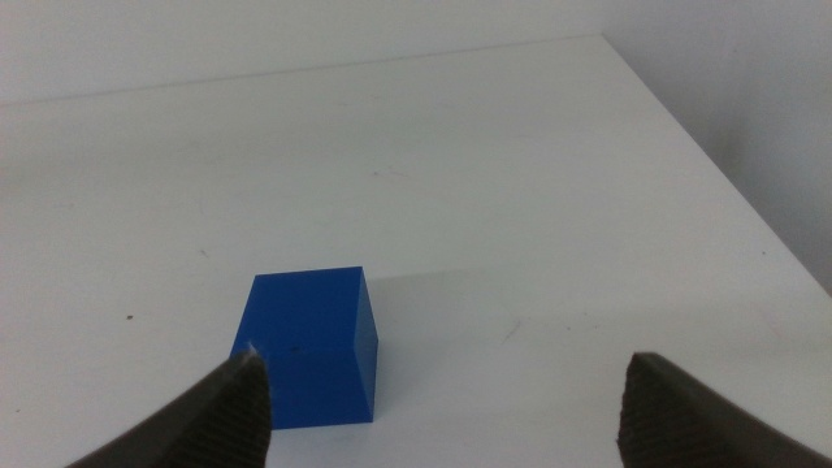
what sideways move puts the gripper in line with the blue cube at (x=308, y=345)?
Roughly 5.1 centimetres left.
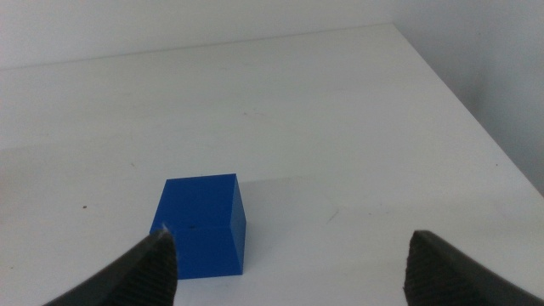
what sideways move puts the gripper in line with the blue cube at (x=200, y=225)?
Roughly 5.2 centimetres left.
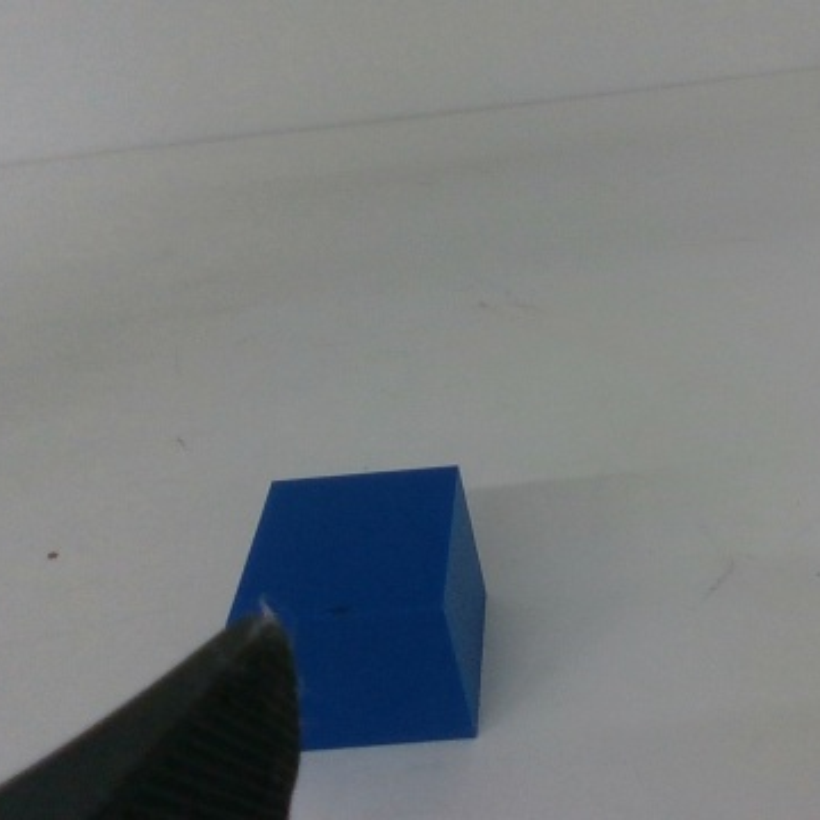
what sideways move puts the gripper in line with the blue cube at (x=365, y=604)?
Roughly 5.1 centimetres left.
